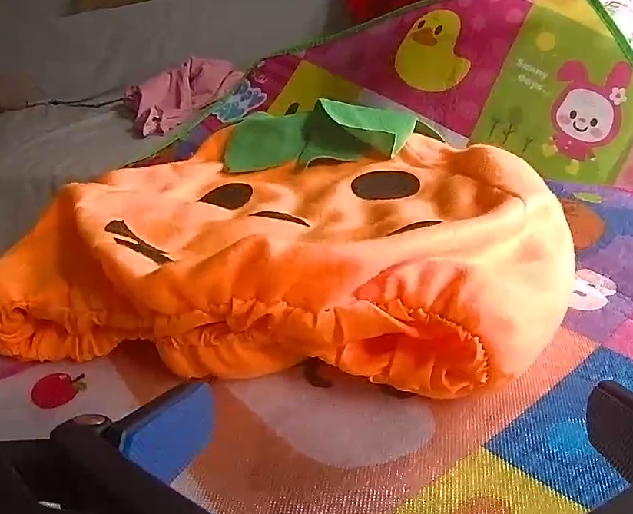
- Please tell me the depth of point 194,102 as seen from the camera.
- 1165mm.
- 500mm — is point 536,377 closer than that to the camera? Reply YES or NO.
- YES
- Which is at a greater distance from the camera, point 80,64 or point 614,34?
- I think point 80,64.
